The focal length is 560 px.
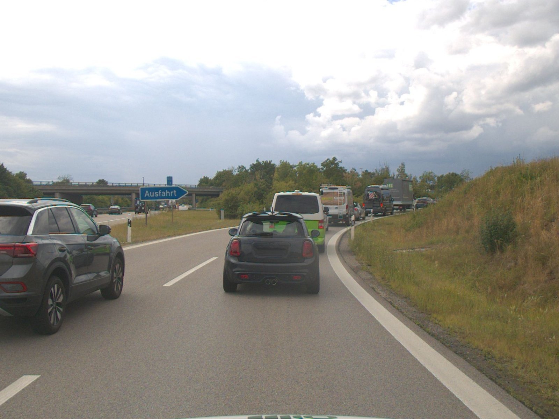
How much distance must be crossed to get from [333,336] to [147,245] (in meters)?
15.0

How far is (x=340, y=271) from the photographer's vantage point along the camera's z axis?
13450mm

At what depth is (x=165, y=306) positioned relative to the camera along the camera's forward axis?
28.3ft

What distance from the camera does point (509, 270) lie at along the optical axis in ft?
46.2

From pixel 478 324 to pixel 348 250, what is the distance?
43.2 ft

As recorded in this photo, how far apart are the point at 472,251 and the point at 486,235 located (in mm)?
944

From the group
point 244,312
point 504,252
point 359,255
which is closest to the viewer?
point 244,312

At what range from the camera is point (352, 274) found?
513 inches

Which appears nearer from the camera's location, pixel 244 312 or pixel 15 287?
pixel 15 287

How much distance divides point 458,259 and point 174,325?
11044mm

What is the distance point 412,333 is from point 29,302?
4.42m

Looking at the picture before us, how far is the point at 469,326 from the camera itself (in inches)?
293

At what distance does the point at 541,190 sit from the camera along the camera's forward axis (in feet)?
62.0

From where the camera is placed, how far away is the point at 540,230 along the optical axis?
1531 cm

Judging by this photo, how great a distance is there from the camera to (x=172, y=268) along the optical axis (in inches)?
540

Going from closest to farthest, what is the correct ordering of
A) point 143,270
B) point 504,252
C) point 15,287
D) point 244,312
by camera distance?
point 15,287, point 244,312, point 143,270, point 504,252

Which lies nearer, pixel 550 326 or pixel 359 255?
pixel 550 326

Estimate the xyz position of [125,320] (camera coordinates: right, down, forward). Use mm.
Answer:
(-2075, 1421, 7551)

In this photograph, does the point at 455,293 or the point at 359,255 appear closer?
the point at 455,293

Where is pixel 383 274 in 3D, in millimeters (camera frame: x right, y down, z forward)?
(2370, 1425, 12939)

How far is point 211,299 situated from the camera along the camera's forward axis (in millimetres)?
9504

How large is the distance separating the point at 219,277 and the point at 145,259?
4.48 m

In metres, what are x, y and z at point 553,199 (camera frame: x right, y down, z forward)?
(8.10, -0.28, 16.91)
